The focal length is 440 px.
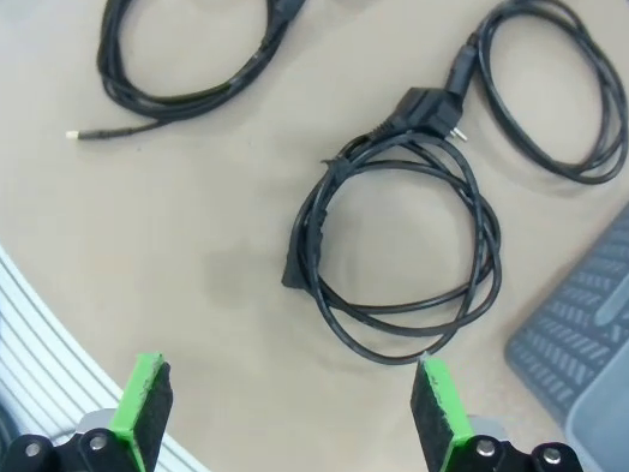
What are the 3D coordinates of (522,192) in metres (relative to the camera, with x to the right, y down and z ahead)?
(0.166, -0.035, 0.320)

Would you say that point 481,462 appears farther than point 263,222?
No

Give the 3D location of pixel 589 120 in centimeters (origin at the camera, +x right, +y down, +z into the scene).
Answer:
(23.6, -10.1, 31.4)

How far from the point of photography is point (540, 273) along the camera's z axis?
325 millimetres

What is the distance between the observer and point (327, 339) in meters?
0.33

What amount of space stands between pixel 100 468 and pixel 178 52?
31.8cm

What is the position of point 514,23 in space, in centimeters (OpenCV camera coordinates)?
(16.6, -17.9, 30.9)

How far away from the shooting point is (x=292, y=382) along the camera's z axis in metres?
0.34

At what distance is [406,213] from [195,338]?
0.635 feet

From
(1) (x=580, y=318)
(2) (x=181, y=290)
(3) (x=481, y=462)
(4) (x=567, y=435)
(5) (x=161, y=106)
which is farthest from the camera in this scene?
(2) (x=181, y=290)

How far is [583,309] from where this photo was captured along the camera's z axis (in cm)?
27.0

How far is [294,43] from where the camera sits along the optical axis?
1.034 feet

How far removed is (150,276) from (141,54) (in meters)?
0.18

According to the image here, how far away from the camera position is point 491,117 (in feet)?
1.04

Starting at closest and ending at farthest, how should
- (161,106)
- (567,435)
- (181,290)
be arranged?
(567,435)
(161,106)
(181,290)

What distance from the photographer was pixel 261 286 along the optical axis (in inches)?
13.04

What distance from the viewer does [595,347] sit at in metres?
0.23

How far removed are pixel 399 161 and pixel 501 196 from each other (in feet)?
0.29

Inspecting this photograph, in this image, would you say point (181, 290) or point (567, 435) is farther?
point (181, 290)

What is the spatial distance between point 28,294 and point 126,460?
1.200 ft

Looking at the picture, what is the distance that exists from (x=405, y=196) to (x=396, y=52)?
113mm

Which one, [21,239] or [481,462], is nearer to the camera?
[481,462]

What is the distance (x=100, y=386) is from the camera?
36.0 centimetres
